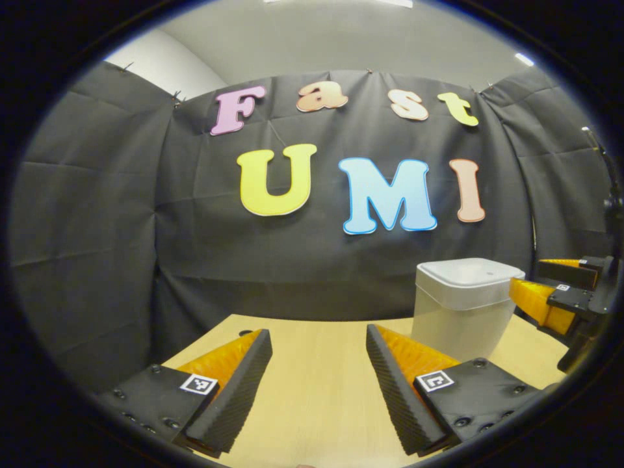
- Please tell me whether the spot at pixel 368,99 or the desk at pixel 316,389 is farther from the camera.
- The spot at pixel 368,99
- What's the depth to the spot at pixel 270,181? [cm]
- 83.8 cm
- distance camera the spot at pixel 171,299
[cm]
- 86.9 cm
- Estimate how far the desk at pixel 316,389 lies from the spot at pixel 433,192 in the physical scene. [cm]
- 92.7 cm
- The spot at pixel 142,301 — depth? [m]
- 0.762 m
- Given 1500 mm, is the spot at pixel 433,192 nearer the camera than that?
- Yep
